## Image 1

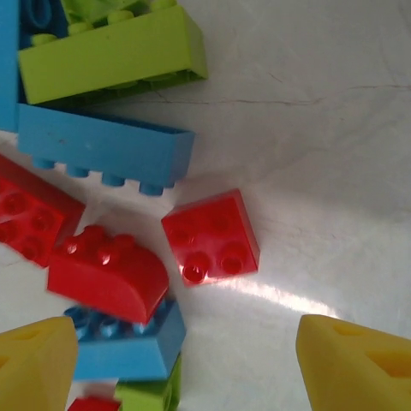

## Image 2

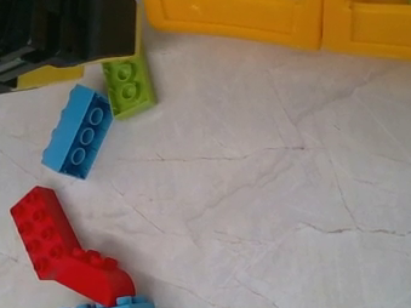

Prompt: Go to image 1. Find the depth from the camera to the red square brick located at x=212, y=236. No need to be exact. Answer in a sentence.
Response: I'd say 0.13 m.

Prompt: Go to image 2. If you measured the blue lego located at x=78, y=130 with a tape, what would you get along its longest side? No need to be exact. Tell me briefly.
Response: Somewhere around 0.06 m.

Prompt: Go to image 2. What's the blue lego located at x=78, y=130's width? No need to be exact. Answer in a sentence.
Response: I'd say 0.04 m.

